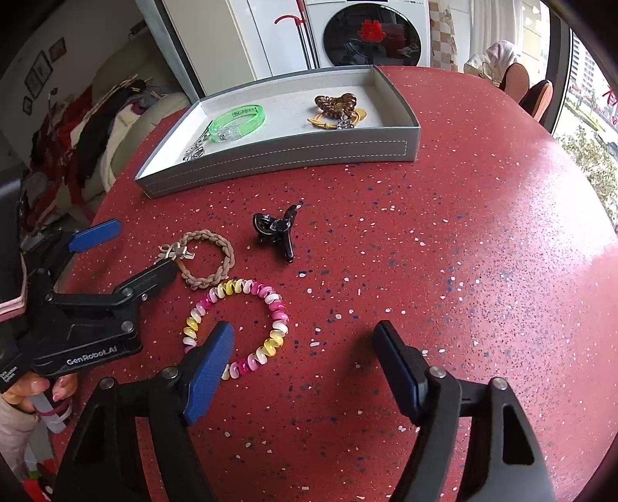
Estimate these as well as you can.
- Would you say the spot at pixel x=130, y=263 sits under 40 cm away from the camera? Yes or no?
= Yes.
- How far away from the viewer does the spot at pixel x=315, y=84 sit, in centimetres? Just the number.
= 28.3
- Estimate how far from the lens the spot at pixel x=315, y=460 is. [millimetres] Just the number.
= 95
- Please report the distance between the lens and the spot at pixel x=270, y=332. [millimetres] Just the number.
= 136
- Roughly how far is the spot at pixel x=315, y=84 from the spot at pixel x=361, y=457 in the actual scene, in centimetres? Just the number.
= 41.9
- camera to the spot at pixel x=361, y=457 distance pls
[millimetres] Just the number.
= 91
